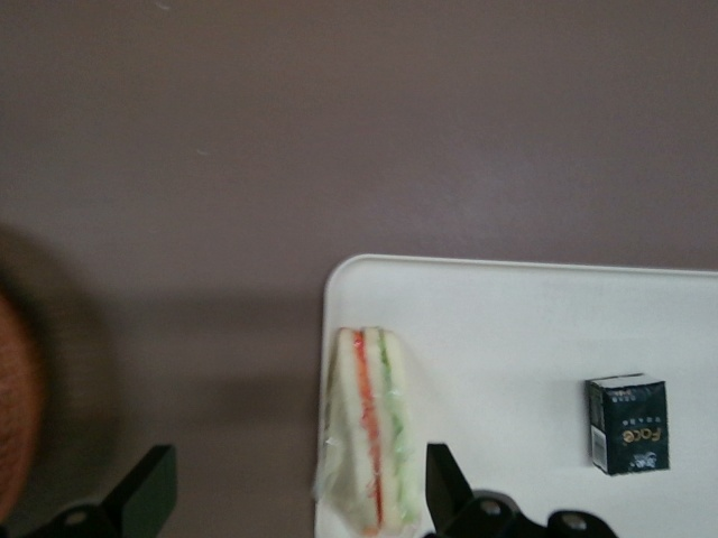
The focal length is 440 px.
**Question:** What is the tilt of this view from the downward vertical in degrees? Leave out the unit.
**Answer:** 1

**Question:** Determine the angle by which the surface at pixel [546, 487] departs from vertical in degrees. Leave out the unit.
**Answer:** 90

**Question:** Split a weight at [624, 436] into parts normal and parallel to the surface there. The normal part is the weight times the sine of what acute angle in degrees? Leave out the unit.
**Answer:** 89

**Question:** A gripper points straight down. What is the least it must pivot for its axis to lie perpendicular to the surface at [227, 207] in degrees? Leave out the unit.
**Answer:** 0

